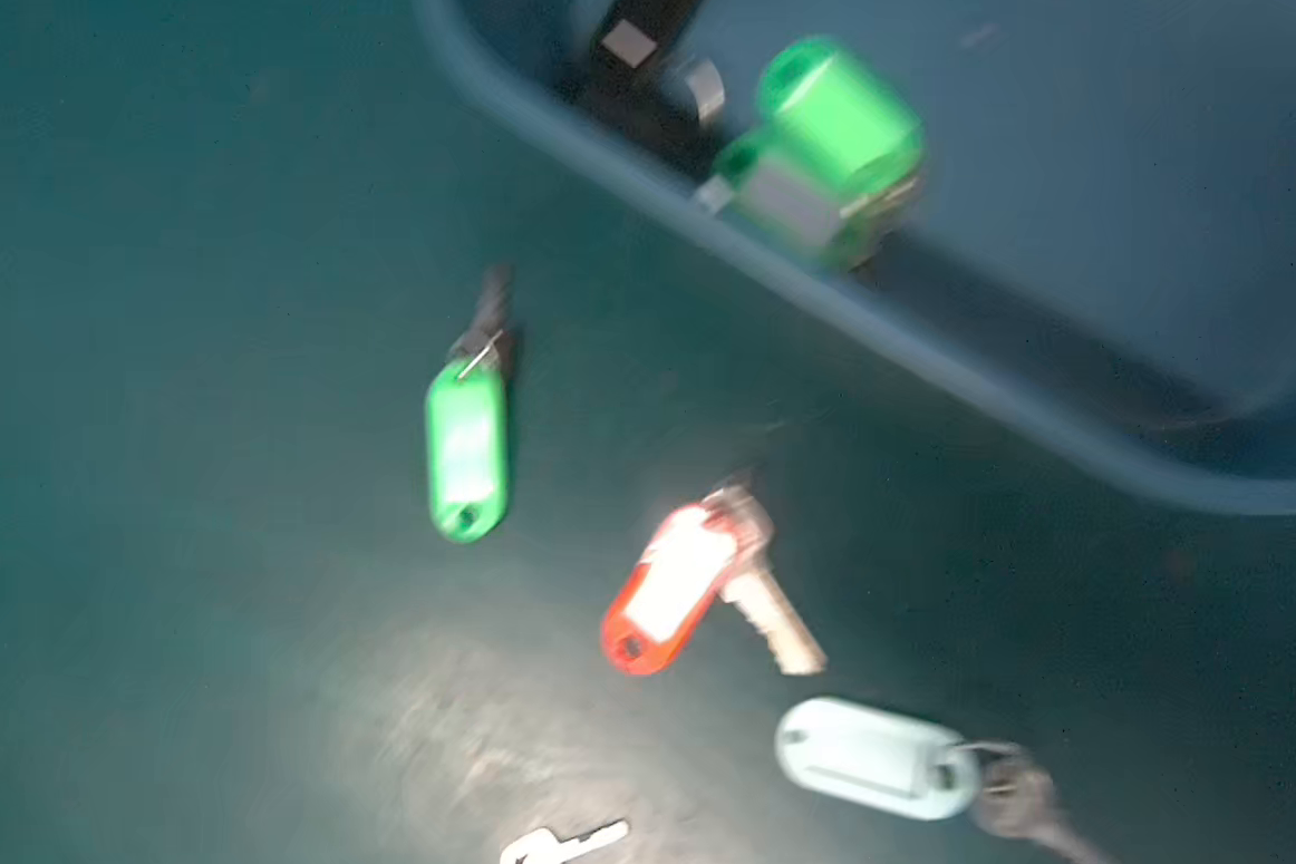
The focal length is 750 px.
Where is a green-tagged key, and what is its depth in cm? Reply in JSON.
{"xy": [468, 403], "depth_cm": 22.2}
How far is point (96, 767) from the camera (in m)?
0.242
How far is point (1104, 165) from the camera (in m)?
0.202
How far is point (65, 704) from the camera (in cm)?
24.6
